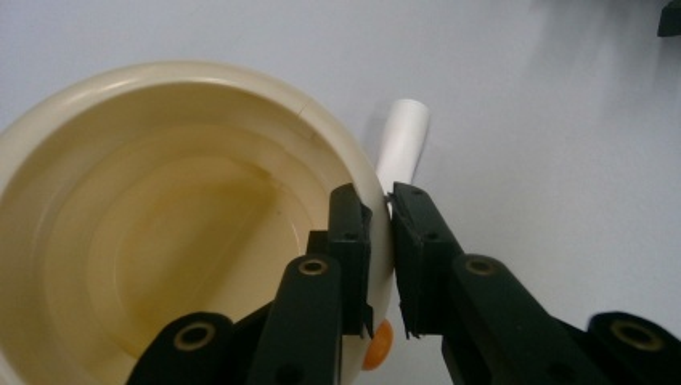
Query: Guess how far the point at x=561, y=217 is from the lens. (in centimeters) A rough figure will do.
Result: 20
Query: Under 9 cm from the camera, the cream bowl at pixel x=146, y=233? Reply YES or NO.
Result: NO.
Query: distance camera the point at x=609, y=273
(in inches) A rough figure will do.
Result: 8
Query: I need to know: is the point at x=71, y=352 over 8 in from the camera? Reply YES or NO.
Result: NO.
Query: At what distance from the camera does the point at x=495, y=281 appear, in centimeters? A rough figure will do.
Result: 7
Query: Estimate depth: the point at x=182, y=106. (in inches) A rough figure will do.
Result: 4
